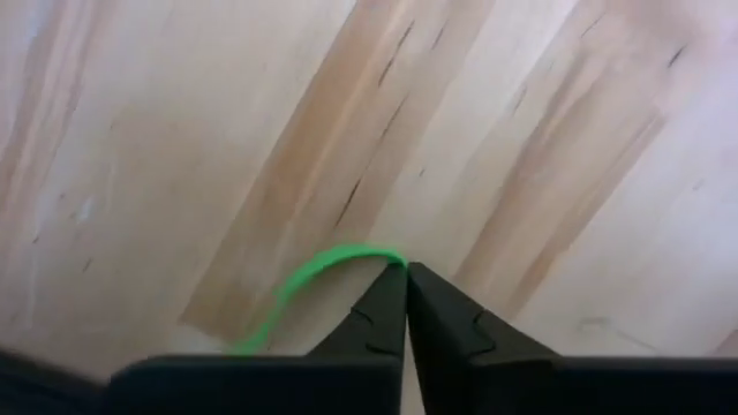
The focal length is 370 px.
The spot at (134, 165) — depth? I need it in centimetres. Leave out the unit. 8.3
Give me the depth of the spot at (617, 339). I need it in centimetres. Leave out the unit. 12.0
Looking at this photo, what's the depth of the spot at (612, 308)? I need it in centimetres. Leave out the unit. 11.6
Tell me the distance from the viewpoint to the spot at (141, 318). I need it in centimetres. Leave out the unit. 9.4
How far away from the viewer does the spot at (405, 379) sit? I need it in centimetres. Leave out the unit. 10.9
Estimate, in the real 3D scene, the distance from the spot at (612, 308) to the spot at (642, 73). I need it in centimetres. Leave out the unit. 6.9
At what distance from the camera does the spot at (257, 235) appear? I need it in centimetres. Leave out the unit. 9.2
